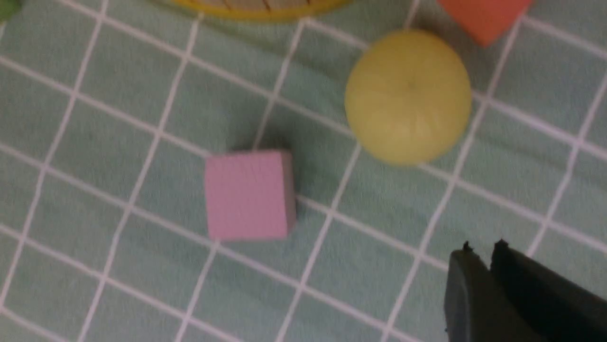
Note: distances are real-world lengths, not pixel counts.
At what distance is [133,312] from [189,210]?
64 mm

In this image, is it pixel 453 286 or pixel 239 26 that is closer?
pixel 453 286

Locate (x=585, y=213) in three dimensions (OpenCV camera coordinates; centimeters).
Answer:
(12.6, 1.6, 20.0)

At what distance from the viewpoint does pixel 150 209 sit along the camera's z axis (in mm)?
227

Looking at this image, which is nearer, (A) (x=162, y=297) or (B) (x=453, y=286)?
(B) (x=453, y=286)

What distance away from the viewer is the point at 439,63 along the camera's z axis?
0.555 ft

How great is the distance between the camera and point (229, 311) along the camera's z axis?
8.75 inches

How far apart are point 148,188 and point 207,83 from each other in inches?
2.49

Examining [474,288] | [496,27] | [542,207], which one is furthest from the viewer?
[542,207]

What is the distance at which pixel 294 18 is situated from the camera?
208 millimetres

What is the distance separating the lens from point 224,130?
21.8 cm

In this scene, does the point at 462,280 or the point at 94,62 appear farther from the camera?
the point at 94,62

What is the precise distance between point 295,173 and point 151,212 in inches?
3.14

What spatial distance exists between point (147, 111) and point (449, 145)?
152 millimetres

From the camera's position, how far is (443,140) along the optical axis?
17.2cm

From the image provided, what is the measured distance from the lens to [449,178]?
0.206m

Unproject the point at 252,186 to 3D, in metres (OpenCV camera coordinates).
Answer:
(-0.025, 0.003, 0.178)

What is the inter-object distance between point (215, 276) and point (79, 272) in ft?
0.252

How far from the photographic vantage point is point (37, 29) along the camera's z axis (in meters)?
0.234

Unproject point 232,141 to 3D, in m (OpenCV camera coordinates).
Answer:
(-0.041, -0.019, 0.217)

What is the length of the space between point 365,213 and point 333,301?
0.047 metres

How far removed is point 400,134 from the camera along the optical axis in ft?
0.562

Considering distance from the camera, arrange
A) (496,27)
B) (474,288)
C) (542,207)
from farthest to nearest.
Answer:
(542,207)
(496,27)
(474,288)
